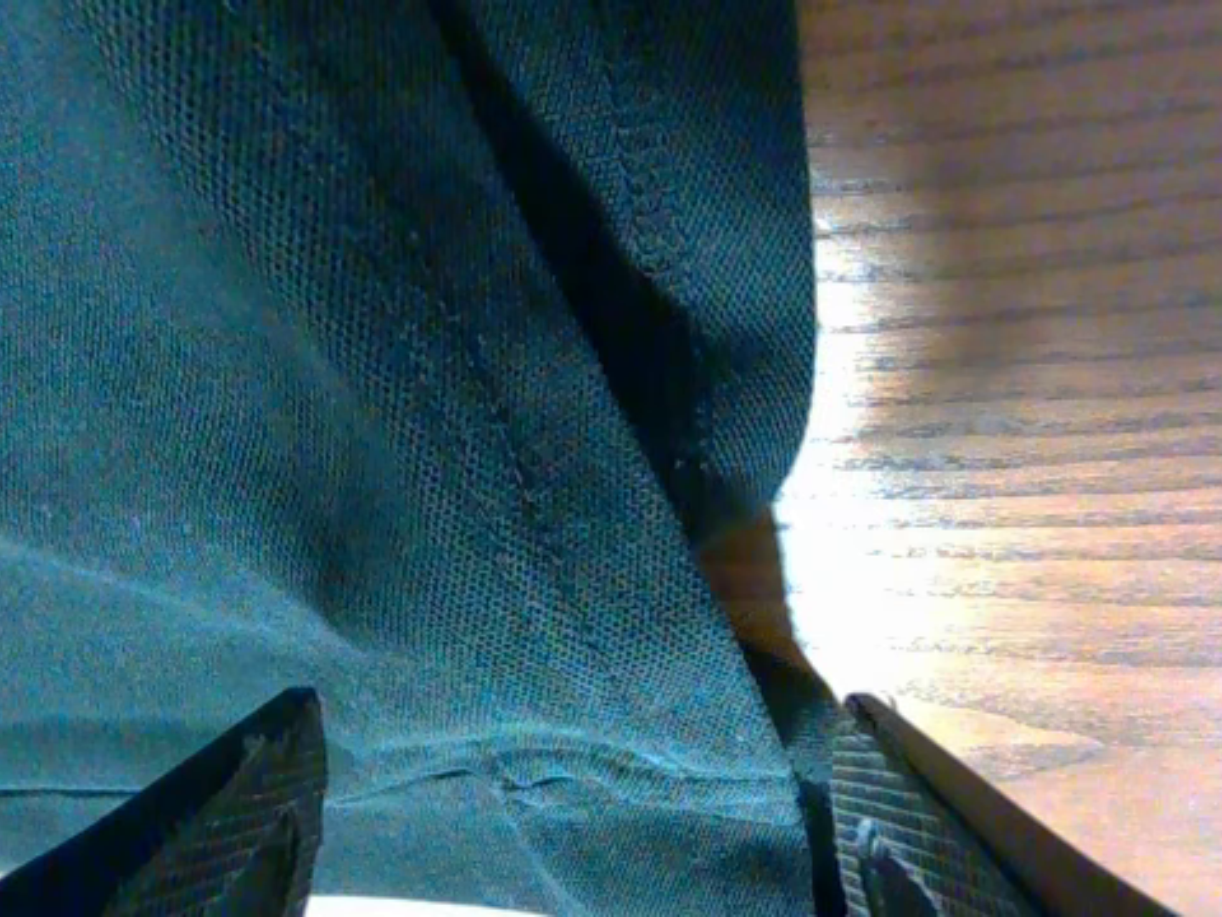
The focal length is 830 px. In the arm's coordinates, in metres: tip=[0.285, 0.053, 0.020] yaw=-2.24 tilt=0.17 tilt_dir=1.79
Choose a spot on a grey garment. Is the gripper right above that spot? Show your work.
Grey garment: pixel (296, 294)
Going straight down, the gripper lands at: (593, 656)
Gap right in the image ~ -0.033 m
Gap up in the image ~ 0.047 m
Image right, in the arm's axes = (cos(yaw), sin(yaw)) = (cos(-2.24), sin(-2.24)) = (-0.620, -0.784)
Image up, in the arm's axes = (-sin(yaw), cos(yaw)) = (0.784, -0.620)
Move = gap right * image right + gap up * image up = -0.033 * (-0.620, -0.784) + 0.047 * (0.784, -0.620) = (0.057, -0.003) m
Target = tip + move = (0.285, 0.053) + (0.057, -0.003) = (0.342, 0.050) m
Length of the move = sqrt(0.057**2 + (-0.003)**2) = 0.057 m
Lined up (within 0.02 m)? 0.057 >= 0.02, so no
